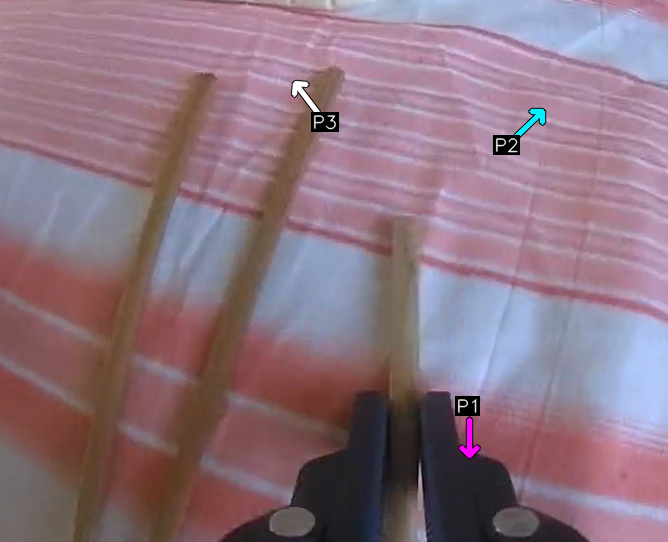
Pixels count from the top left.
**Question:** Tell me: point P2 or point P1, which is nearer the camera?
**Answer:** Point P1.

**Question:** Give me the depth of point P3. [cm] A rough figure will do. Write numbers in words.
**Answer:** Seventeen centimetres.

